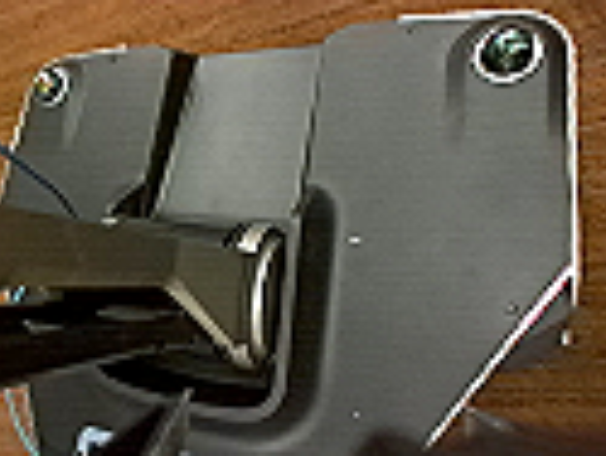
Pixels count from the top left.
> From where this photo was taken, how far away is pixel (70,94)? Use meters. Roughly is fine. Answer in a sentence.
The distance between the lens and pixel (70,94) is 0.55 meters.
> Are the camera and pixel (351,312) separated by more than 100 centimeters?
No.
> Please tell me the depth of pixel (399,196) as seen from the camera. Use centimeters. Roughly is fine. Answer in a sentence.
Pixel (399,196) is at a depth of 42 centimeters.
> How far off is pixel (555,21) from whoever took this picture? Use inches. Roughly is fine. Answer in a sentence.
The camera sees pixel (555,21) at a depth of 17 inches.
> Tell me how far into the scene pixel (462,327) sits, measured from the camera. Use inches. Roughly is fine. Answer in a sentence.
The camera is separated from pixel (462,327) by 15 inches.
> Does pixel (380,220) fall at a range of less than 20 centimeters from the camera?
No.
